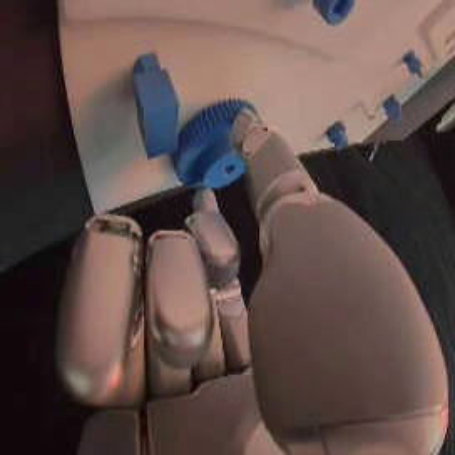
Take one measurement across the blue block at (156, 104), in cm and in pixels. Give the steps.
True size ~ 3.2 cm
Endpoints: (149, 53), (164, 156)
Apparent size = sqrt((164 - 149)**2 + (156 - 53)**2) = 104 px
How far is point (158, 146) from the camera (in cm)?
7.4
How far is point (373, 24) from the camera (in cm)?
10.0
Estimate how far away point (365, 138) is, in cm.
34.3
